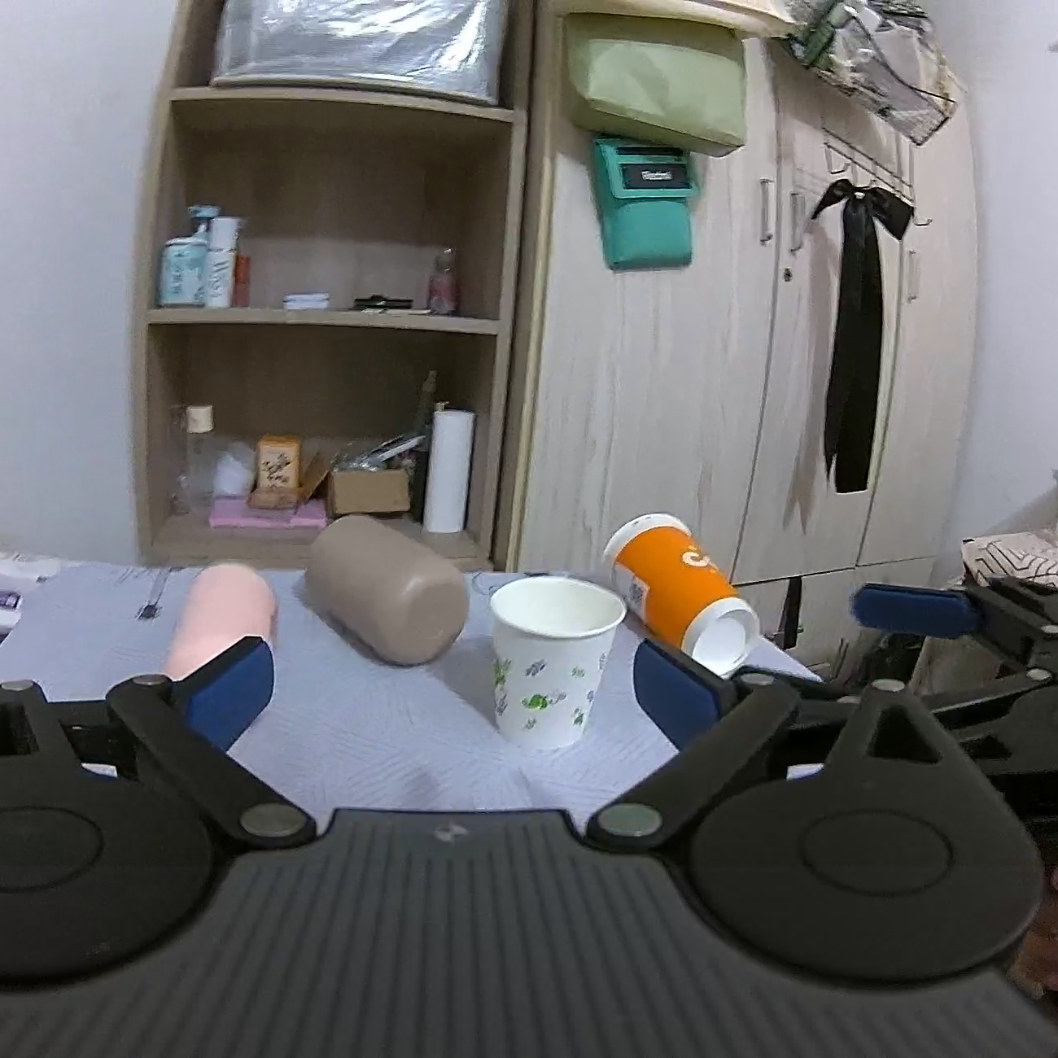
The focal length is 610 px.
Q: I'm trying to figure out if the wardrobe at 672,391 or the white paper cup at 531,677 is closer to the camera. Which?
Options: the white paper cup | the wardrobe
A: the white paper cup
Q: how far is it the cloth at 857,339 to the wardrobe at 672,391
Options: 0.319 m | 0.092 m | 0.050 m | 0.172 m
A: 0.319 m
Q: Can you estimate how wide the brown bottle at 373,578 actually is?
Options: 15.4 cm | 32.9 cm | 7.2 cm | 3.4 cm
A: 7.2 cm
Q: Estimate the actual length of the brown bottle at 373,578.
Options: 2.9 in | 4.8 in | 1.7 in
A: 4.8 in
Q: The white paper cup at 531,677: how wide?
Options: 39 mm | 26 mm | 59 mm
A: 59 mm
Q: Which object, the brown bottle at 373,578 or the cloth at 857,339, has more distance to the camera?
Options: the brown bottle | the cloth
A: the cloth
